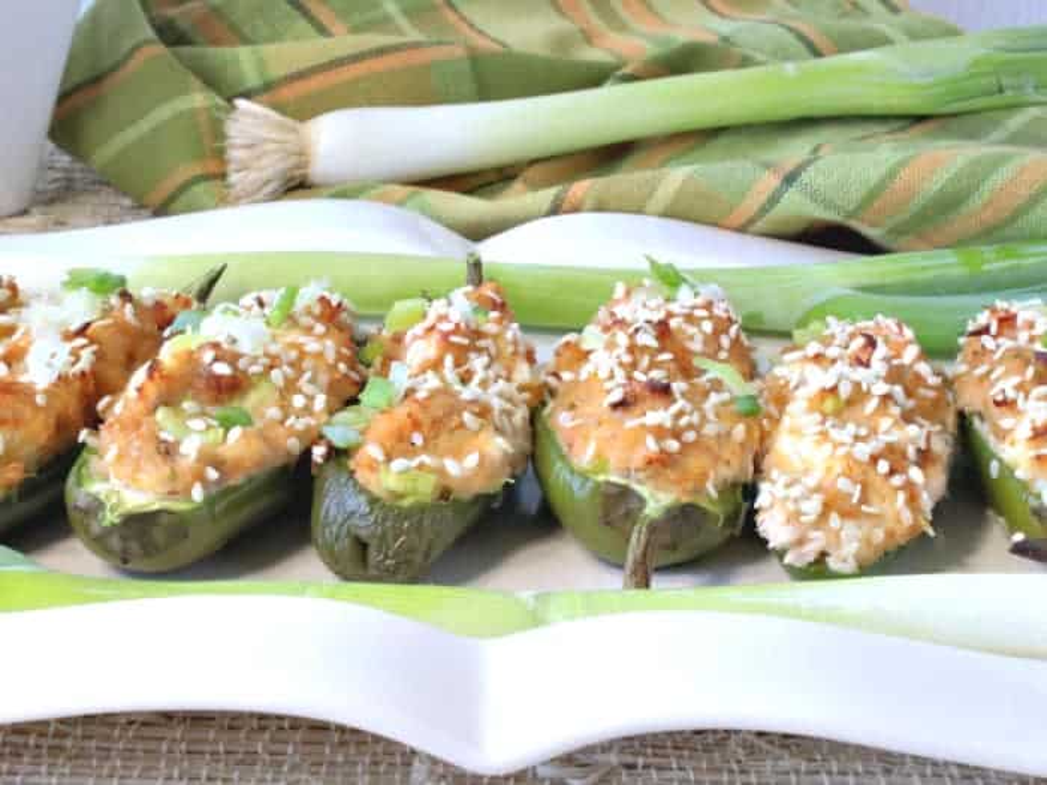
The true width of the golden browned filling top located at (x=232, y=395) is 0.027 m.
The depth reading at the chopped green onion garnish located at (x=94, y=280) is 0.362 m.
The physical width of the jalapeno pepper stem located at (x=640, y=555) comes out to 0.004 m.
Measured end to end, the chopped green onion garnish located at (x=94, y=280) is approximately 0.011 m.
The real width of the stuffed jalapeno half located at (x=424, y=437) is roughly 0.028 m.
